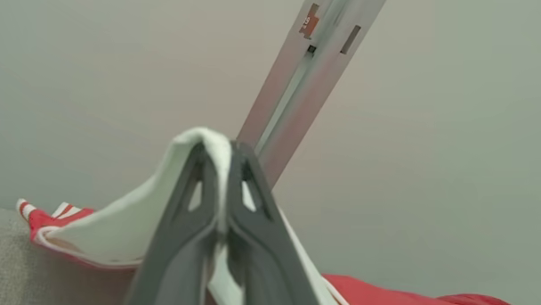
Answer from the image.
Does the camera see pixel (419,94) from a shorter distance than pixel (3,118)? Answer yes or no. -> No
how far apart pixel (3,118) and pixel (419,94)
Measure in cm. -> Roughly 50.2 cm
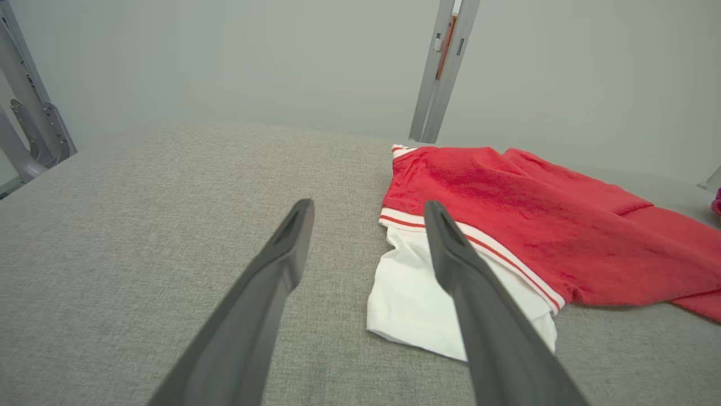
Does the camera see pixel (190,193) from a shorter distance than pixel (341,367)? Answer yes or no. -> No
how far apart pixel (125,250) and pixel (543,149)
Measure in cm. -> Roughly 91.5 cm
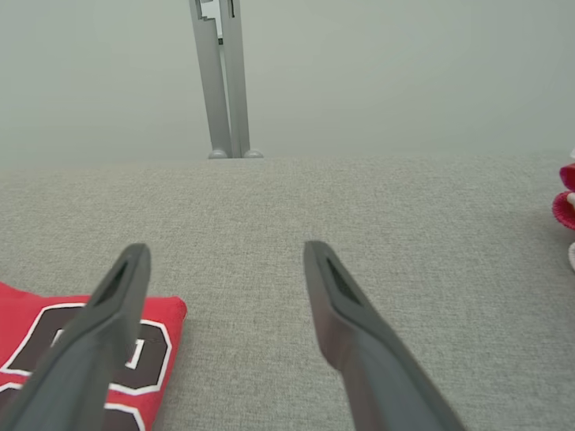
Does the camera see pixel (65,94) from a shorter distance than pixel (475,249)? Answer yes or no. -> No
how far apart pixel (149,186) and pixel (475,249)
Measure in cm. -> Roughly 28.3 cm
